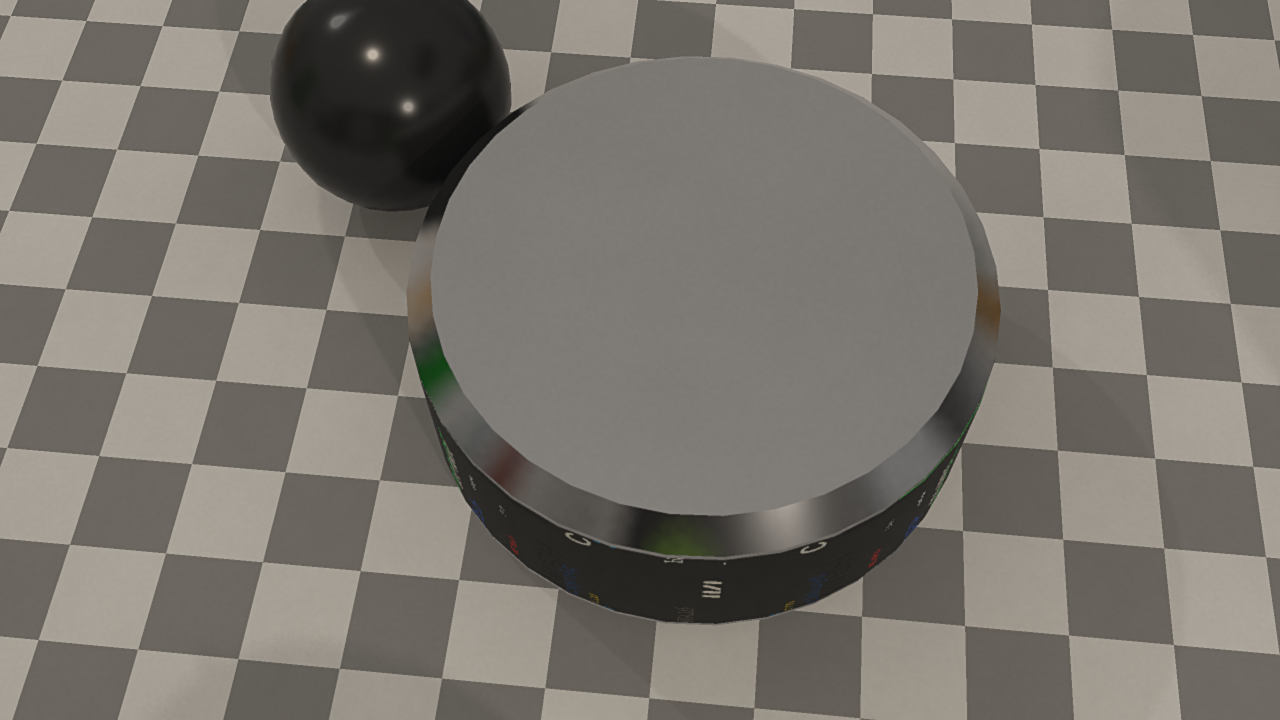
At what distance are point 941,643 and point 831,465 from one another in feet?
0.137

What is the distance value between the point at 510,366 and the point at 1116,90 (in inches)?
5.36

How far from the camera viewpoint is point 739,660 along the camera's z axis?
0.647 feet

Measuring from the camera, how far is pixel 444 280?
7.44 inches

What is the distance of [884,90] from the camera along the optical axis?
0.251m

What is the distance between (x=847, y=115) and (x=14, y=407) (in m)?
0.142

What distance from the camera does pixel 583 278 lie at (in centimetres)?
18.9

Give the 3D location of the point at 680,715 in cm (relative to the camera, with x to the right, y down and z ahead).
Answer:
(0.6, 5.1, 19.3)

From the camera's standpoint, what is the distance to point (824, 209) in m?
0.194

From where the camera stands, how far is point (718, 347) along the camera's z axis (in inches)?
7.21

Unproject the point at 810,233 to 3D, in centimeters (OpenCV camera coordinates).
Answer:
(2.4, -1.8, 19.2)

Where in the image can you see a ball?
(386,95)

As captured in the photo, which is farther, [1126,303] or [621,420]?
[1126,303]

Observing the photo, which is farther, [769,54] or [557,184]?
[769,54]

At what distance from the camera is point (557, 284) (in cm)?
18.8

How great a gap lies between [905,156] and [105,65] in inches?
6.08

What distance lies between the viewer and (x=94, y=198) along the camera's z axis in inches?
9.46

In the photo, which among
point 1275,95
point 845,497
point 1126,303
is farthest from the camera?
point 1275,95
